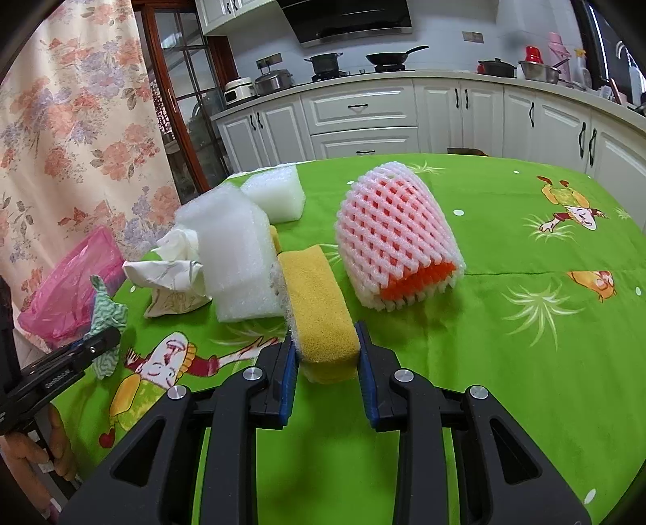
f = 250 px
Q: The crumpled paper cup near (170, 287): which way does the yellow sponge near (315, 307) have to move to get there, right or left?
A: Left.
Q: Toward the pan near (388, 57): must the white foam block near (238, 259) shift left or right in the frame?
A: Right.
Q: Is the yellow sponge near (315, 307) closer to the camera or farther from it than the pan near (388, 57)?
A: Closer.
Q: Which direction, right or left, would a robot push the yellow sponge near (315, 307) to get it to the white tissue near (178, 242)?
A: Left.
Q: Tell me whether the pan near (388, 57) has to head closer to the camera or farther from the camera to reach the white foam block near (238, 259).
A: Closer.
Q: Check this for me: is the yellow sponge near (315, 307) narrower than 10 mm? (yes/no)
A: No.
